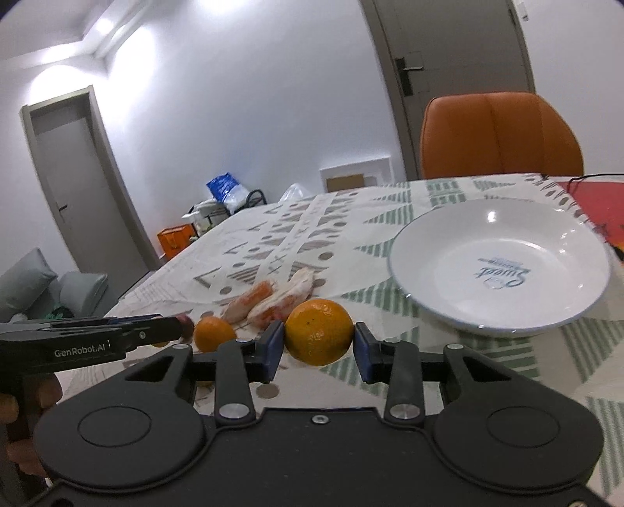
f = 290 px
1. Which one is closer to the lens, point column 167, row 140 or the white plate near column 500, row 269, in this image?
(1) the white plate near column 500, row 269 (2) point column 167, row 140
(1)
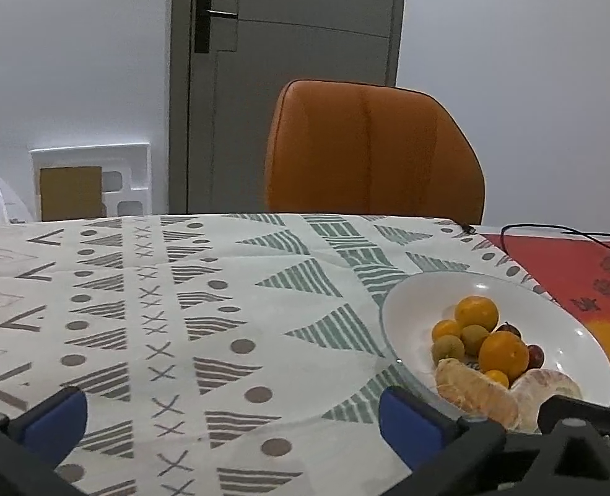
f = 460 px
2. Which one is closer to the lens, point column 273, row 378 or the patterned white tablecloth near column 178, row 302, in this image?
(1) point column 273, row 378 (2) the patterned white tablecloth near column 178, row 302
(1)
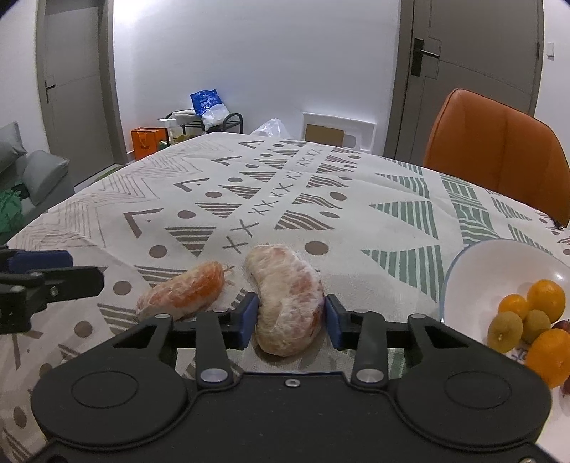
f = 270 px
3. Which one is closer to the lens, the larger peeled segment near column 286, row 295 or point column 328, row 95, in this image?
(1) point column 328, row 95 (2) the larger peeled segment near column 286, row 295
(2)
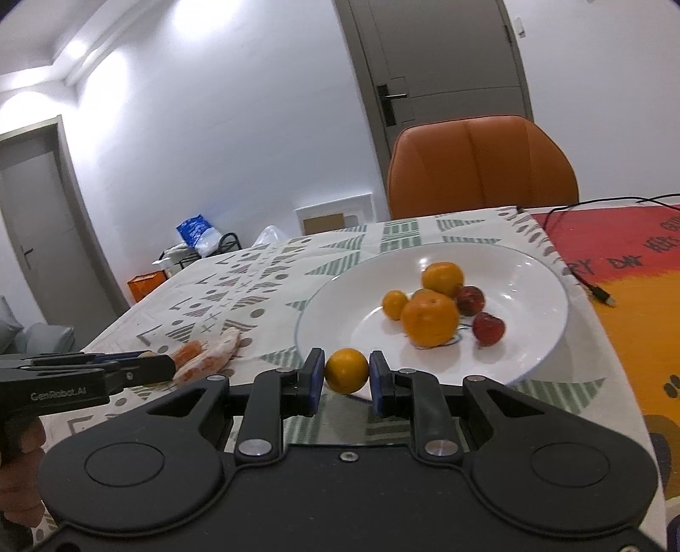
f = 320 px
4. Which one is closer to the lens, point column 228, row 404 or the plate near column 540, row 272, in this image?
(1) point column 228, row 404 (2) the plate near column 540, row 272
(1)
